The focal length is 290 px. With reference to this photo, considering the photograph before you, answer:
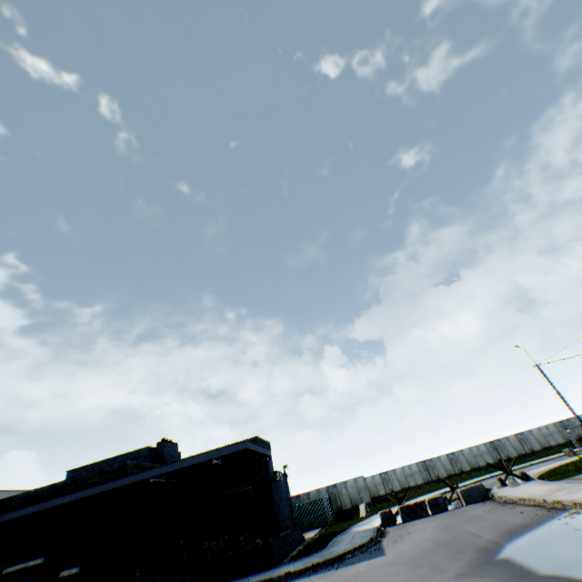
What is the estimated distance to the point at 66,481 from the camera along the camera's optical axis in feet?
64.1

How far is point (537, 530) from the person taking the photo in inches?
374

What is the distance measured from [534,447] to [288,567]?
1941 inches

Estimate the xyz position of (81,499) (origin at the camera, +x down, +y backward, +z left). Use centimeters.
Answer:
(1348, -1880, 1354)

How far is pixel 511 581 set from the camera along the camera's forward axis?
6.51m

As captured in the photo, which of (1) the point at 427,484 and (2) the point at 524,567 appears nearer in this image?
(2) the point at 524,567

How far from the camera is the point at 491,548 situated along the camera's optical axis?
29.7 feet

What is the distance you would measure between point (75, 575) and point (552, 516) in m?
24.3

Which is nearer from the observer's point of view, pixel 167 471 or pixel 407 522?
pixel 167 471

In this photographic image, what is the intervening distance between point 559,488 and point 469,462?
1512 inches

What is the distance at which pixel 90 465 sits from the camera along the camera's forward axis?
23.2 metres

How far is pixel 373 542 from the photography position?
1517 cm

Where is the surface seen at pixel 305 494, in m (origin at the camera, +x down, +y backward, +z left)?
(25.80, -36.94, -1.79)

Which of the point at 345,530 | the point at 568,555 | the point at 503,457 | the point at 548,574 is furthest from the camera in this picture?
the point at 503,457

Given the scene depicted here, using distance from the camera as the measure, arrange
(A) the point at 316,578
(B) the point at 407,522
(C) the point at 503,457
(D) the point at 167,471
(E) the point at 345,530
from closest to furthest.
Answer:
(A) the point at 316,578
(D) the point at 167,471
(B) the point at 407,522
(E) the point at 345,530
(C) the point at 503,457

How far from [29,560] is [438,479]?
160 feet

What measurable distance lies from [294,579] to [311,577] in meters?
1.05

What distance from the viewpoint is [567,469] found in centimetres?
1831

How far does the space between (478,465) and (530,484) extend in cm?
3365

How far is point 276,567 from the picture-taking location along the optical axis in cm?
1470

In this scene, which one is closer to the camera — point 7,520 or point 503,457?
point 7,520

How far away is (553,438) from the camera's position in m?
44.5

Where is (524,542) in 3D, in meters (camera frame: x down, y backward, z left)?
(7.57, -8.77, -7.03)
